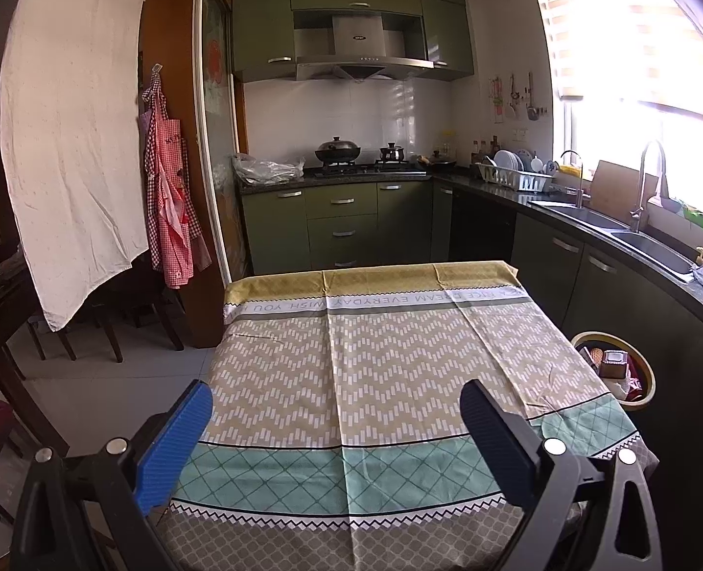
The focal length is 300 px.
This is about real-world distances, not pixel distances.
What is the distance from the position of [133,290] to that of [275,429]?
5.106 ft

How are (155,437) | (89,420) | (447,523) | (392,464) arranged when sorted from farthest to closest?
(89,420), (392,464), (447,523), (155,437)

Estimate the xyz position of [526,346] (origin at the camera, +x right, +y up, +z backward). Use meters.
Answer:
(0.285, -0.096, -0.425)

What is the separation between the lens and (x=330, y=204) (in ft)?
6.138

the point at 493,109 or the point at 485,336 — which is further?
the point at 493,109

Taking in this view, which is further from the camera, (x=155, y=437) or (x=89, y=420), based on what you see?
(x=89, y=420)

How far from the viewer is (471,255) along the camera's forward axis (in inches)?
61.73

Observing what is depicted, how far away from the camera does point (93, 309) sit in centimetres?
126.6

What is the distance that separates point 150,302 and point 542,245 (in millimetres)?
1944

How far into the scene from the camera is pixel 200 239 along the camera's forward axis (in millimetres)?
1276

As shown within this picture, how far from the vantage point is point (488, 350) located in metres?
0.424

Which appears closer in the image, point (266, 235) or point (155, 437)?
point (155, 437)

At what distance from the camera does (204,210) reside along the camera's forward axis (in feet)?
3.995

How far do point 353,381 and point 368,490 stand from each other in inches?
6.29

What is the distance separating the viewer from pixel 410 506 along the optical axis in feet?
0.739

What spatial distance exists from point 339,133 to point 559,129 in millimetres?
1577

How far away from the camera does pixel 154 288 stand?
54.16 inches

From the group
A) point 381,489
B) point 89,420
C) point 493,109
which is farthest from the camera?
point 493,109

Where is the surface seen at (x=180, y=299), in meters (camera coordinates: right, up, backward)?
(-0.904, -0.068, -1.415)

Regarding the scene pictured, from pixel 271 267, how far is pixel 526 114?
1992 millimetres

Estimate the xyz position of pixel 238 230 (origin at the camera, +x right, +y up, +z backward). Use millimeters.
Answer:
(-679, 337, -1719)

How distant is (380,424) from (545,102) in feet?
6.315

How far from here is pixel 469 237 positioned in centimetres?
155.7
